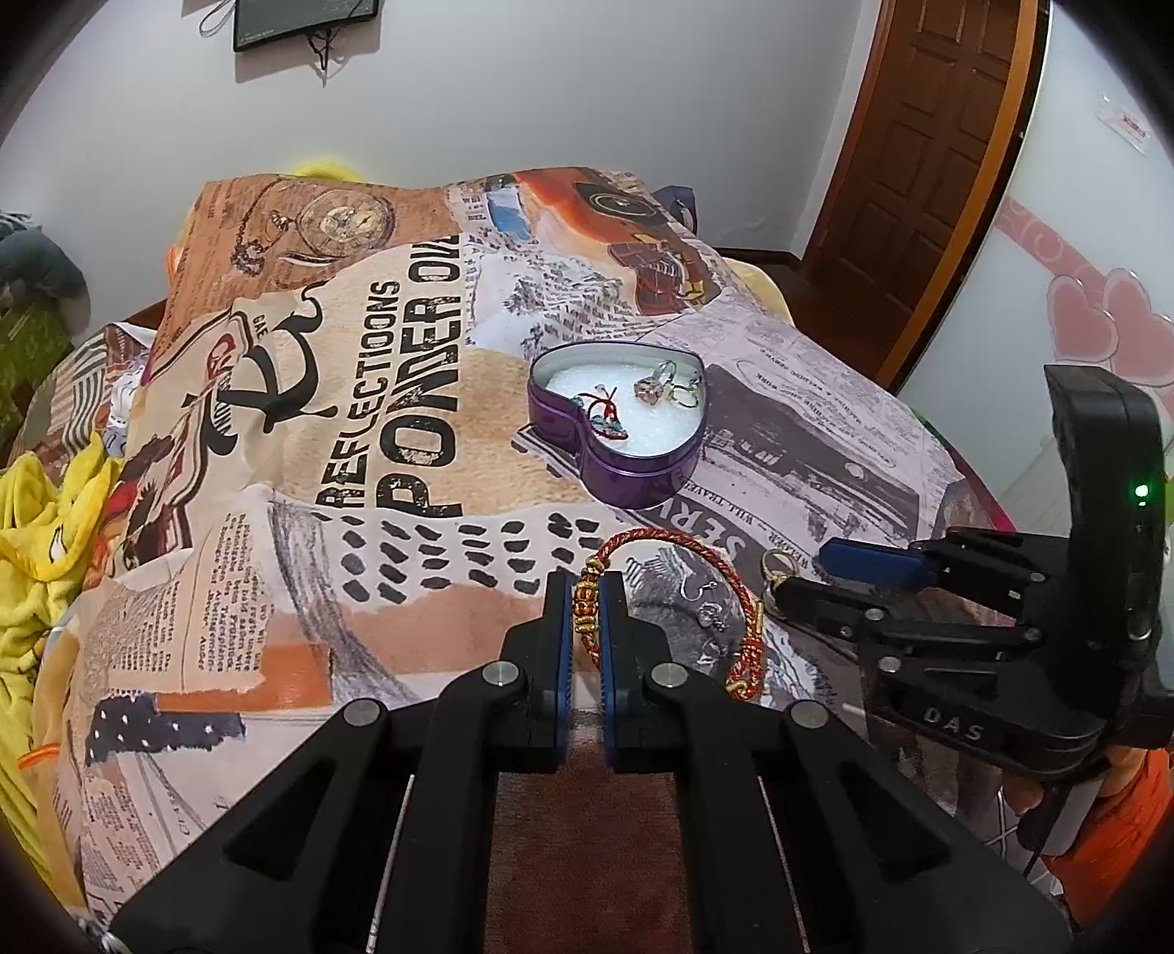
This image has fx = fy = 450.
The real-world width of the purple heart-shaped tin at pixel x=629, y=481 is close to 93mm.
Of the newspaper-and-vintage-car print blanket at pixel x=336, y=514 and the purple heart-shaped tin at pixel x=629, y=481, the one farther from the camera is the purple heart-shaped tin.
